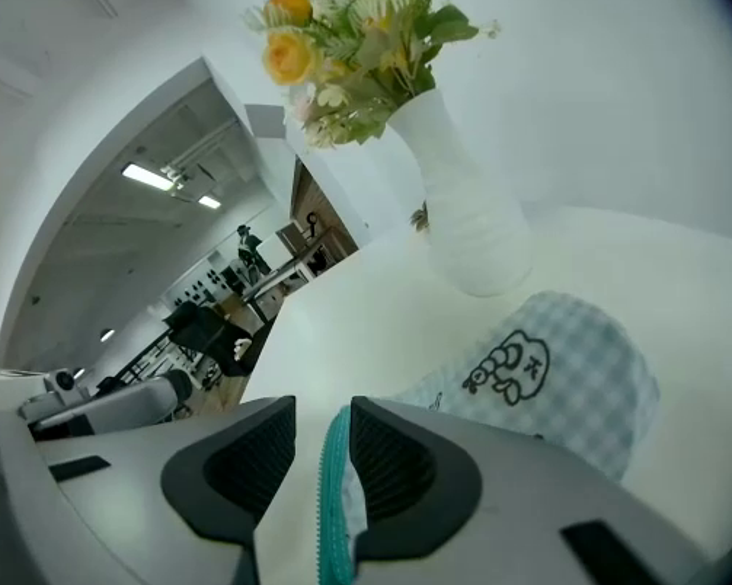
- At what distance from the camera does pixel (256, 376) appear (cm)?
= 35.9
- Range to pixel (259, 203) (cm)?
= 385.0
- What is the direct line distance between pixel (268, 351) and pixel (210, 221) (cm)?
= 452.8
- what is distance between pixel (284, 379) and pixel (507, 216)
I need it in cm.
= 34.4
- Which is farther from the spot the photo was taken from, pixel (210, 221) or pixel (310, 358)?
= pixel (210, 221)
- distance camera pixel (268, 351)
I need it in cm.
= 42.5
- distance from camera to pixel (507, 216) (cm)?
= 18.3
